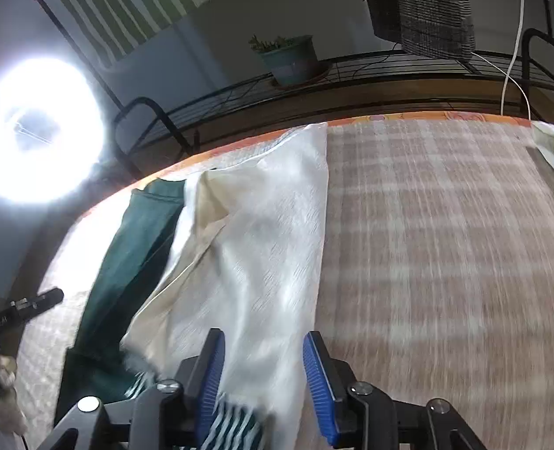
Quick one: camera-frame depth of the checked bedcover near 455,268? It's roughly 6.0 inches from the lens.
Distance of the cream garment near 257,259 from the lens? It's 8.4 inches away.
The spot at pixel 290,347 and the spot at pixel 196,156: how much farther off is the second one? About 9.2 inches further away.
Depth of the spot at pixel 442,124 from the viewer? I'd estimate 9.6 inches.
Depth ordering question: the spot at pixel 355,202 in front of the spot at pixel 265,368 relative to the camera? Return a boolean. false
